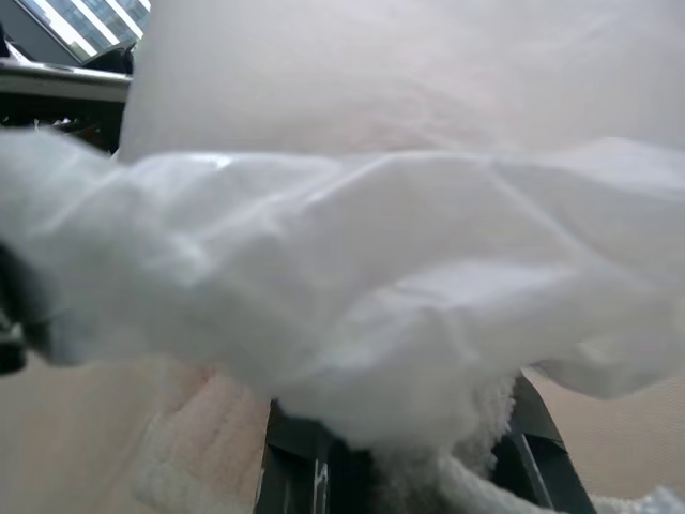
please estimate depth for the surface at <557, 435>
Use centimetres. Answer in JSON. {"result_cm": 6.1}
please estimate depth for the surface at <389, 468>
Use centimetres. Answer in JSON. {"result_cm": 6.4}
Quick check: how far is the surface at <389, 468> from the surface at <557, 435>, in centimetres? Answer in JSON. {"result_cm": 2.5}
